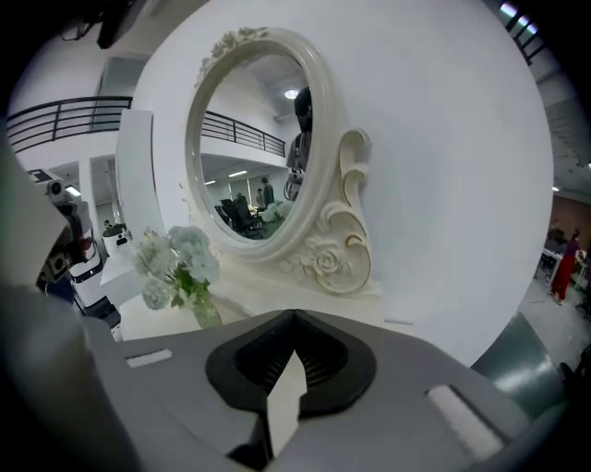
[INFO] closer to viewer the spot at pixel (x=355, y=157) vs the spot at pixel (x=234, y=272): the spot at pixel (x=355, y=157)
[INFO] lens-to-spot at pixel (x=299, y=239) distance: 28.4 cm
[INFO] the spot at pixel (x=299, y=239) distance from the spot at pixel (x=355, y=194): 13.6 cm
[INFO] sensor-to-spot at pixel (x=396, y=221) distance: 21.4 cm
[INFO] the spot at pixel (x=417, y=257) distance from viewpoint: 21.5 cm
